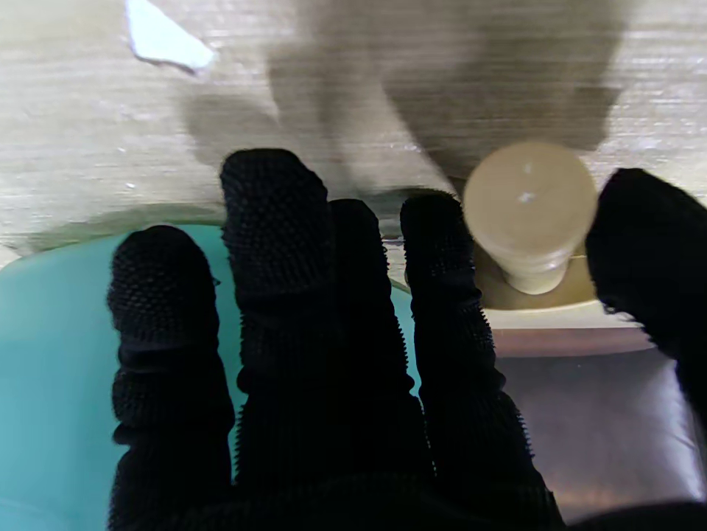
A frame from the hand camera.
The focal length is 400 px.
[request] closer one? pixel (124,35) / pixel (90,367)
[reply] Pixel (124,35)
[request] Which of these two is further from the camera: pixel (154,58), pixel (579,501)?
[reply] Pixel (579,501)
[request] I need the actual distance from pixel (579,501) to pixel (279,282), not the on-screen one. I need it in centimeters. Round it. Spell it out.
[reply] Fifty-five centimetres
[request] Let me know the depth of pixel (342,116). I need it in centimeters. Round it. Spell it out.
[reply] Eight centimetres
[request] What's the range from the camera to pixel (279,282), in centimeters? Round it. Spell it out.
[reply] Six centimetres
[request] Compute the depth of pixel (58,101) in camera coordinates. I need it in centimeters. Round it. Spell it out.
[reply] Eight centimetres
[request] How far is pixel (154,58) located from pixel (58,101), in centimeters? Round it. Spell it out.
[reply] Three centimetres
